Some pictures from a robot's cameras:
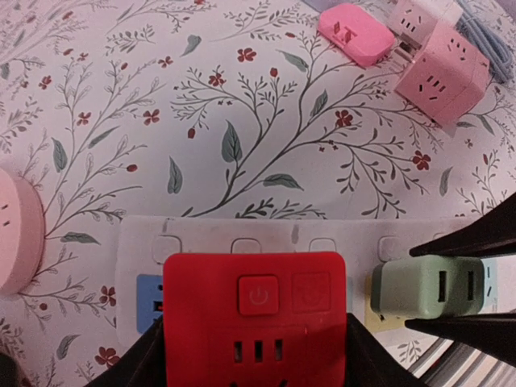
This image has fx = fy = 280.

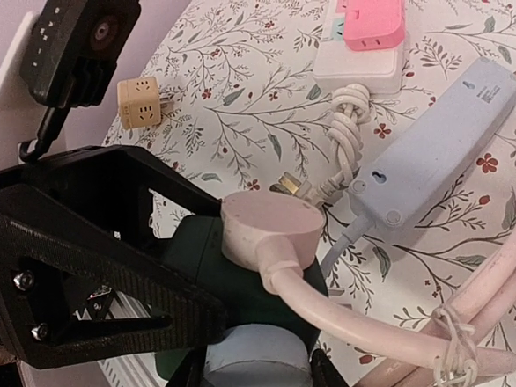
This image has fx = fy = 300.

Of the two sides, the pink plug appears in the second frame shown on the right.
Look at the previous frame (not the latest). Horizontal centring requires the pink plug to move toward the right.
